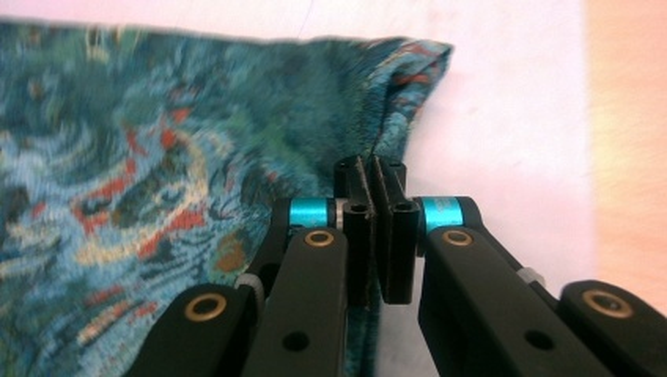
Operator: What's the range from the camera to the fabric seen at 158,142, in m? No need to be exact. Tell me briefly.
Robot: Looking through the camera, the fabric seen at 158,142 is about 0.13 m away.
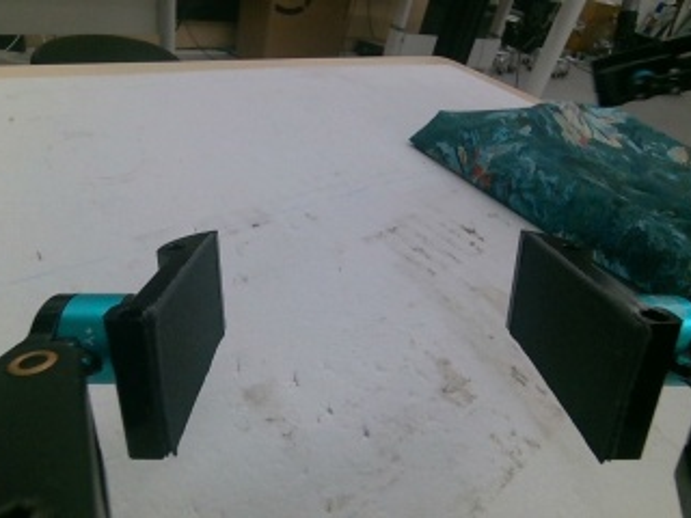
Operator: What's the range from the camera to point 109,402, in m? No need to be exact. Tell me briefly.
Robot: Looking through the camera, point 109,402 is about 0.14 m away.
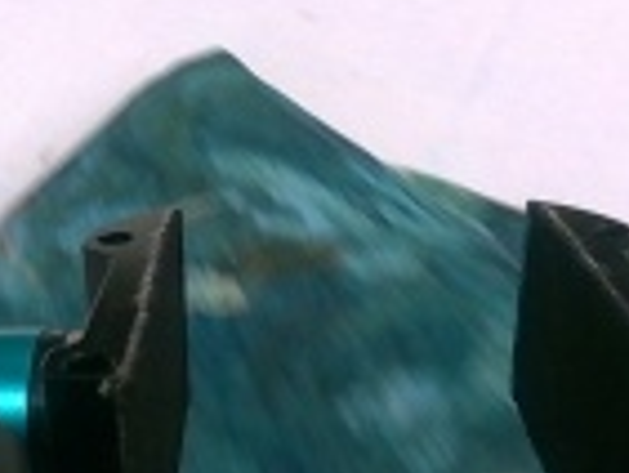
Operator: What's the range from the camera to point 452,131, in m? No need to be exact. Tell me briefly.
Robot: Looking through the camera, point 452,131 is about 0.22 m away.
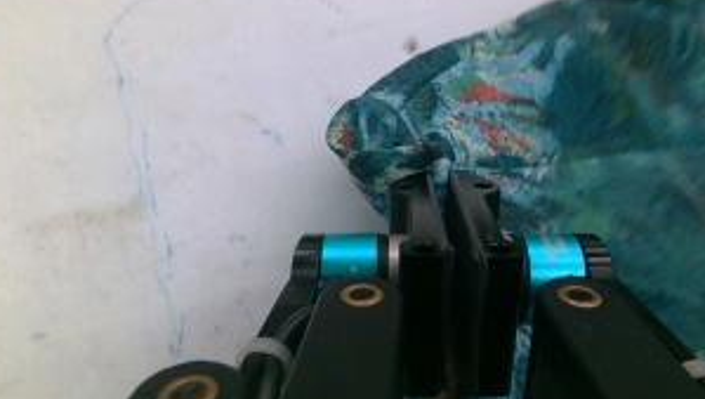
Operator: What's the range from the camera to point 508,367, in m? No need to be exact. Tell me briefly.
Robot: Looking through the camera, point 508,367 is about 0.08 m away.
